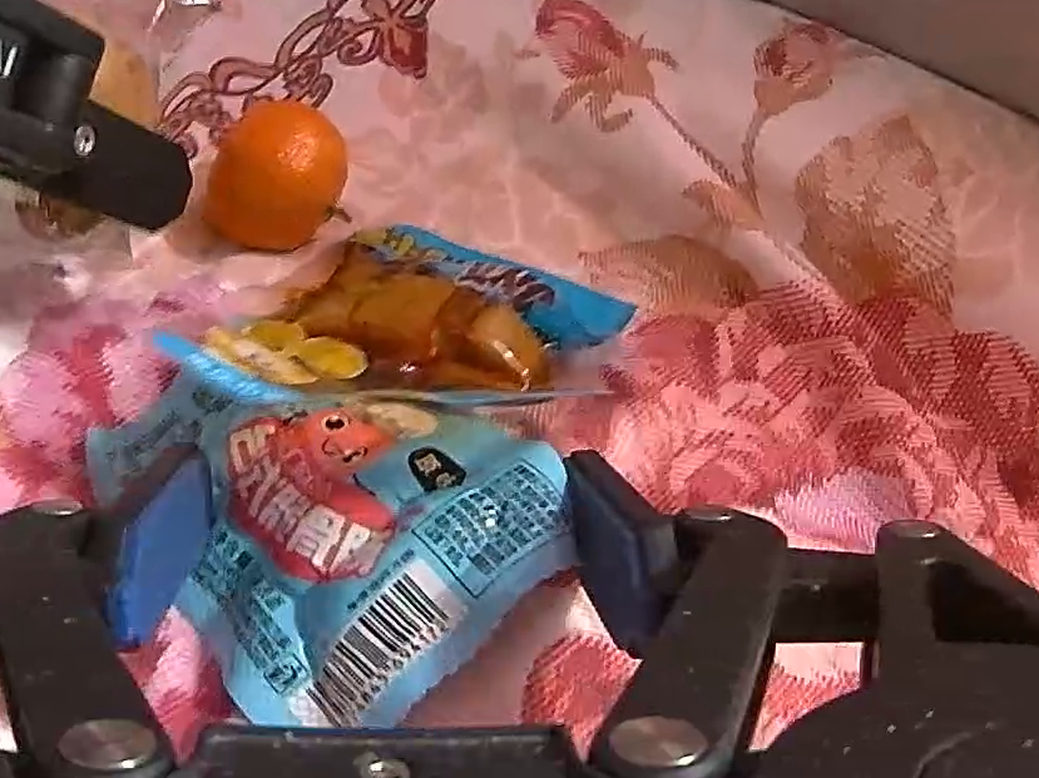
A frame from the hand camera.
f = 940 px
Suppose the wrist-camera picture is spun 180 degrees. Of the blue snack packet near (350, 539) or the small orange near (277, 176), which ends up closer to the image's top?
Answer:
the blue snack packet
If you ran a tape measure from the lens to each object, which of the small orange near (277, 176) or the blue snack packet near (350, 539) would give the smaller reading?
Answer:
the blue snack packet
